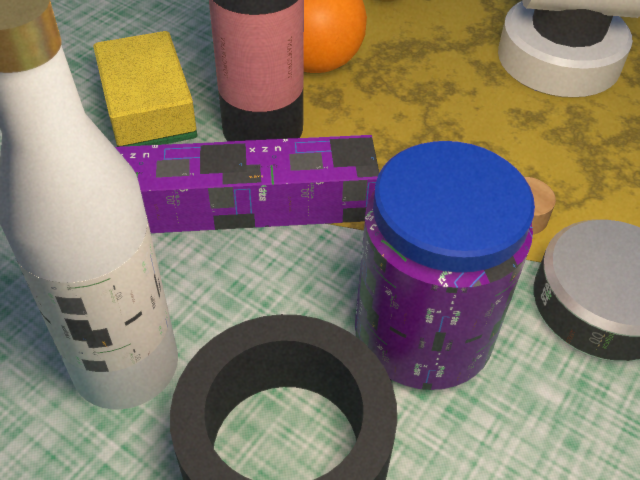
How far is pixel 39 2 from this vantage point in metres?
0.256

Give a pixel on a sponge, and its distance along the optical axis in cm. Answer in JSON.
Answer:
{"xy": [145, 90], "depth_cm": 53.2}

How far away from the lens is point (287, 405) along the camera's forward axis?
1.365 ft

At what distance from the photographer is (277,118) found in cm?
52.0

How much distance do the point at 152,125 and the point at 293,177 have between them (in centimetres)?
12.5

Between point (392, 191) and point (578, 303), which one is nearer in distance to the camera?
point (392, 191)

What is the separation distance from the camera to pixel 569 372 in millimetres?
433

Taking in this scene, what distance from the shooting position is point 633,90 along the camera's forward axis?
59.8 centimetres

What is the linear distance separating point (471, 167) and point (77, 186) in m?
0.183

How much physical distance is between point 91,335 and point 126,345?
2.0 cm

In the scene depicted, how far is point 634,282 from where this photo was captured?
431mm

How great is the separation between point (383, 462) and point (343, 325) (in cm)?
11.8

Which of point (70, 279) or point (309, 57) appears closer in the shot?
point (70, 279)

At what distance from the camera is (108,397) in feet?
1.320

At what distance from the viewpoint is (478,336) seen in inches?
15.12

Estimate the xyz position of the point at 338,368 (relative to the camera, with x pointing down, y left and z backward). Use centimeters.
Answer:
(6.6, -0.9, -38.6)

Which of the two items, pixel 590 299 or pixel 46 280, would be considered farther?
pixel 590 299

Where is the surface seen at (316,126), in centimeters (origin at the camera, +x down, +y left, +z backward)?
(-8.4, 0.3, -56.3)
